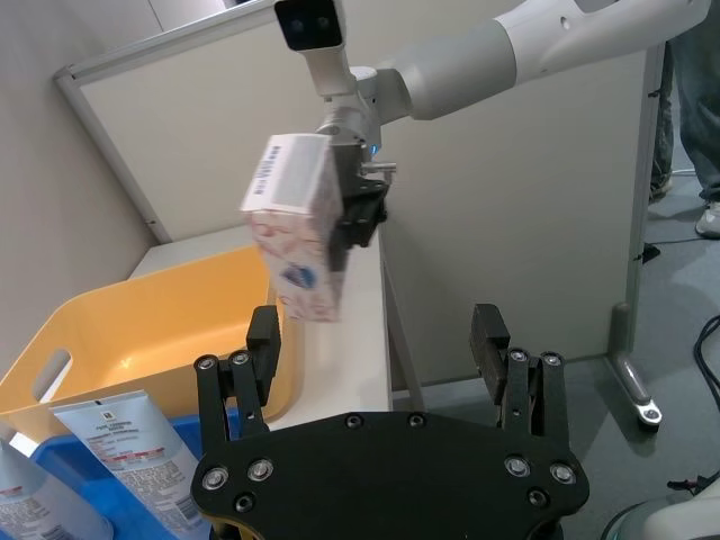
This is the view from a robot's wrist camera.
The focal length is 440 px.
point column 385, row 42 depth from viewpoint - 69 centimeters
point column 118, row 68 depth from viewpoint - 69 centimeters
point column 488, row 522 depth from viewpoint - 10 centimeters
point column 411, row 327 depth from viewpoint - 105 centimeters
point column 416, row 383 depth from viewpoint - 112 centimeters
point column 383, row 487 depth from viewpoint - 10 centimeters
